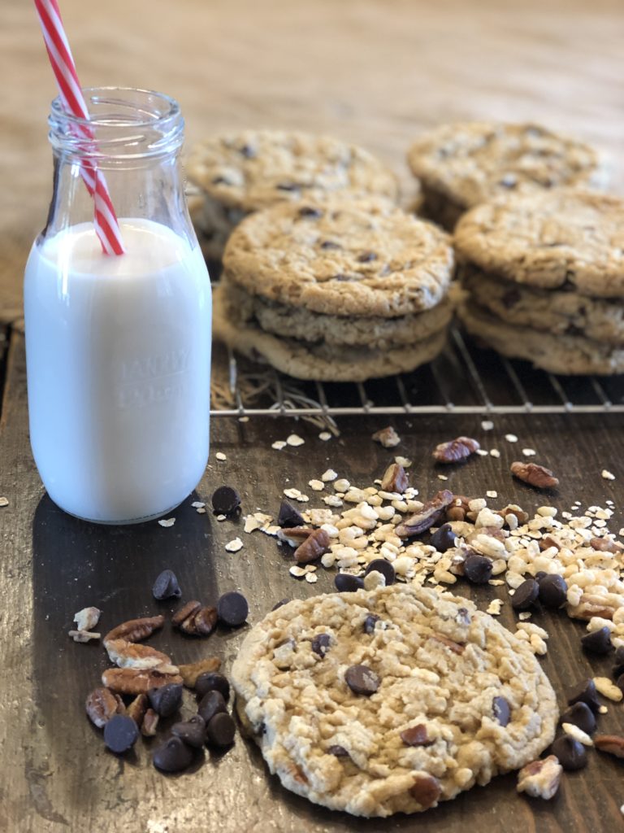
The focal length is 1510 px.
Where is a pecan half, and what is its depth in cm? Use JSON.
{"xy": [136, 680], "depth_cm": 44.8}
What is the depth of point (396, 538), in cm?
51.3
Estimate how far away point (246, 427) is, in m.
0.57
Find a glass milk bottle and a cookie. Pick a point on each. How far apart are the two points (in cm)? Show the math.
Glass milk bottle: pixel (117, 320), depth ≈ 46.5 cm
Cookie: pixel (391, 699), depth ≈ 44.1 cm
Difference across the image ≈ 13.9 cm
Depth difference = 46.5 - 44.1 = 2.4 cm
Distance = √(difference across the image² + depth difference²) = √(13.9² + 2.4²) = 14.1 cm
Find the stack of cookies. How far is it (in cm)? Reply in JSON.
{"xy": [336, 288], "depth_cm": 57.6}
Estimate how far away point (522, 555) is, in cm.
50.8
